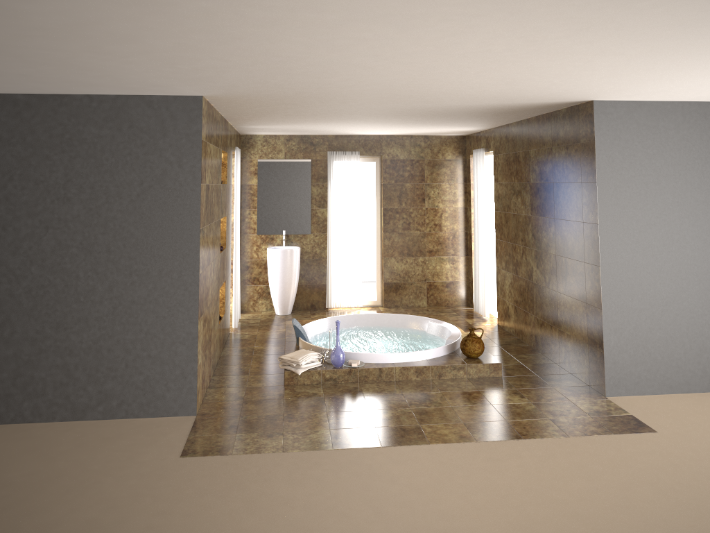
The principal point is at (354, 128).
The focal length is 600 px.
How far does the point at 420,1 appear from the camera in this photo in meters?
2.39

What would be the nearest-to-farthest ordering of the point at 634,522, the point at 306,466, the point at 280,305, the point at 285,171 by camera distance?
the point at 634,522
the point at 306,466
the point at 280,305
the point at 285,171

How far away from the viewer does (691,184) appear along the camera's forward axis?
5261 mm

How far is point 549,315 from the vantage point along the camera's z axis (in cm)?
609

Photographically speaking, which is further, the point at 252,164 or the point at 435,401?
the point at 252,164

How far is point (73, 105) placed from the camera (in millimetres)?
4755

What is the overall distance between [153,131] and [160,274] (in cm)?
113

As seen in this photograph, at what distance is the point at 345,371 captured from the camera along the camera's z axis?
5.39 m

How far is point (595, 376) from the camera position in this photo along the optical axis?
5176mm

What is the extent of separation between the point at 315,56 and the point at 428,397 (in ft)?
10.6

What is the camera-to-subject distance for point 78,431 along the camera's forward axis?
436 cm

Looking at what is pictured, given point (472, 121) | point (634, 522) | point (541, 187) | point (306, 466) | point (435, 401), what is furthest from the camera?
point (472, 121)

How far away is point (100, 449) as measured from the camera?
4057mm

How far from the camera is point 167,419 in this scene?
15.0 ft

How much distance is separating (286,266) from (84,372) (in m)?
3.73

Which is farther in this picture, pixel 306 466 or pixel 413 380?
pixel 413 380

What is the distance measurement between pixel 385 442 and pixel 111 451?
1.85 m

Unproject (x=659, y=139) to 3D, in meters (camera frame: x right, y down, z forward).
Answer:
(2.68, 0.09, 5.27)

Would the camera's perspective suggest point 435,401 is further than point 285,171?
No

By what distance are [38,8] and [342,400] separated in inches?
153

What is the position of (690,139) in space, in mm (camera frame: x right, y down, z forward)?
(2965, 100, 5300)

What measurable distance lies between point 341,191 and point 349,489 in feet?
17.5

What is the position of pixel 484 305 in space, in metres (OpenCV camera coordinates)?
(1.71, 2.33, 7.93)
